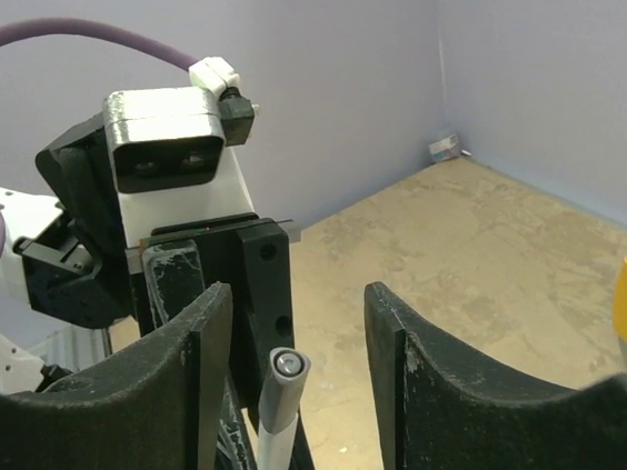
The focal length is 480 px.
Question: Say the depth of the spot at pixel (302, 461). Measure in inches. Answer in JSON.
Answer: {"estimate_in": 7.2}

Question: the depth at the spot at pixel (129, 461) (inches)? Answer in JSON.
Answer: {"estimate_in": 2.5}

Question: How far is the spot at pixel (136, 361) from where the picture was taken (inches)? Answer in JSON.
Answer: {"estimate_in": 3.3}

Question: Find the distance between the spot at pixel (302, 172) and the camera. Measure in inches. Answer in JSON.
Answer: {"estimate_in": 34.0}

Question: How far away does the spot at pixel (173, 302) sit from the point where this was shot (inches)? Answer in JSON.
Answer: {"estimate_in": 7.5}

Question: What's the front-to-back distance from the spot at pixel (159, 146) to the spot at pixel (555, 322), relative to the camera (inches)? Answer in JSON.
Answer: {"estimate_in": 15.5}

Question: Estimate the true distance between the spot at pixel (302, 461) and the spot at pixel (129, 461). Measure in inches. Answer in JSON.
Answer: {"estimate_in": 5.3}

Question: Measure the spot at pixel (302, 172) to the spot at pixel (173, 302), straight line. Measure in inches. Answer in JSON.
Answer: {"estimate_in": 27.1}

